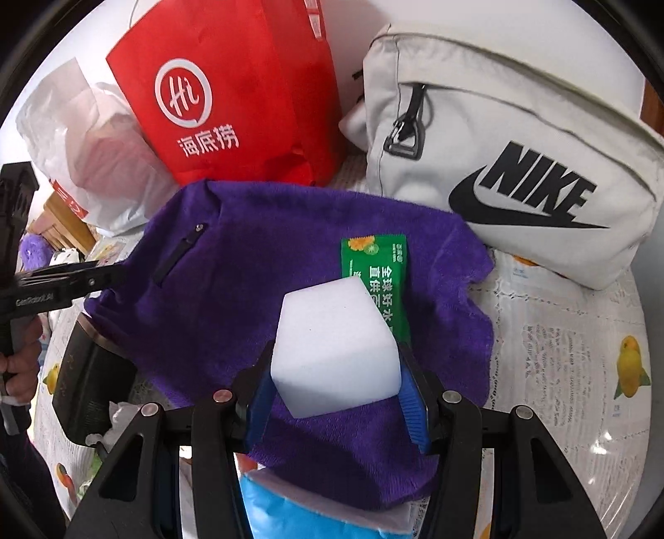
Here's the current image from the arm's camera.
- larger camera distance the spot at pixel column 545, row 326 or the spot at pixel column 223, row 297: The spot at pixel column 223, row 297.
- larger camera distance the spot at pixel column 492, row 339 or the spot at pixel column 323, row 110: The spot at pixel column 323, row 110.
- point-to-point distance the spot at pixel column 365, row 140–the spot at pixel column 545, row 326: 23.3 centimeters.
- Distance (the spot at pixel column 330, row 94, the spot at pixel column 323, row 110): 2.6 centimeters.
